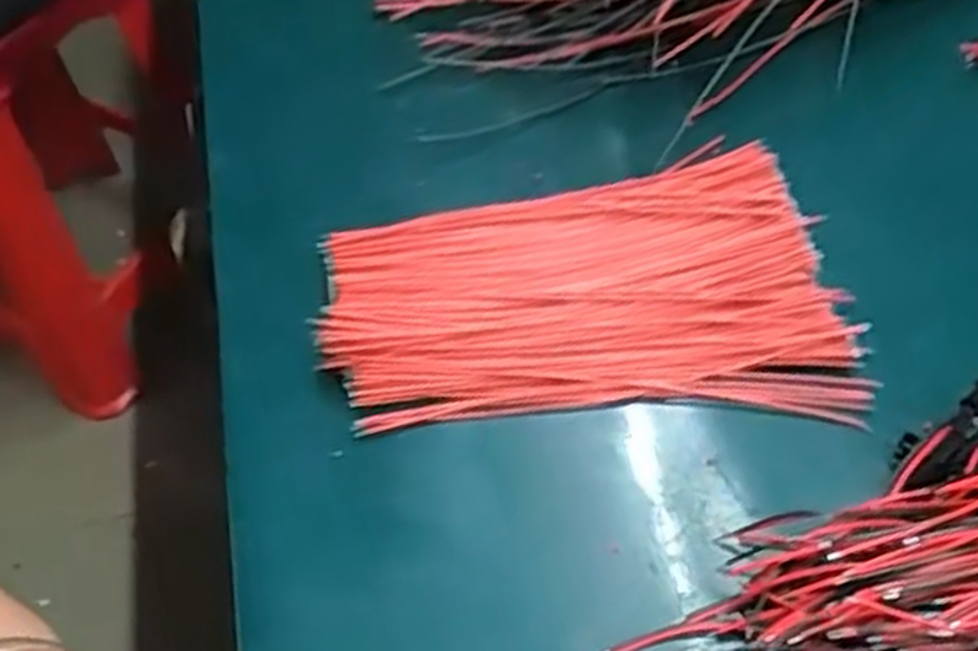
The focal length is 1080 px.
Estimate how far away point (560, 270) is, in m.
0.391
